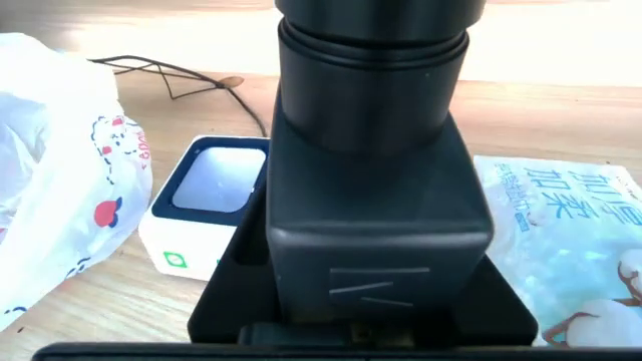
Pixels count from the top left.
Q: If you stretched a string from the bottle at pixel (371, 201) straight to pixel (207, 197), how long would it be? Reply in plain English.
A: Straight-line distance, the bottle at pixel (371, 201) to pixel (207, 197): 8.2 inches.
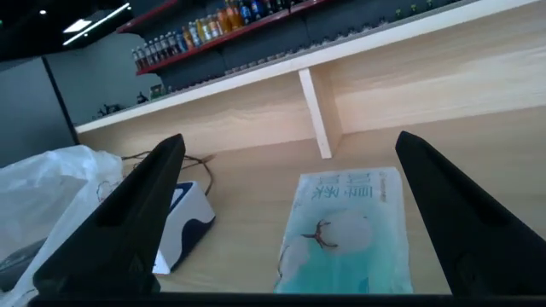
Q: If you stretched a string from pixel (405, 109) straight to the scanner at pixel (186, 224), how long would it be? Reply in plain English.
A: Straight-line distance, pixel (405, 109) to the scanner at pixel (186, 224): 14.1 inches.
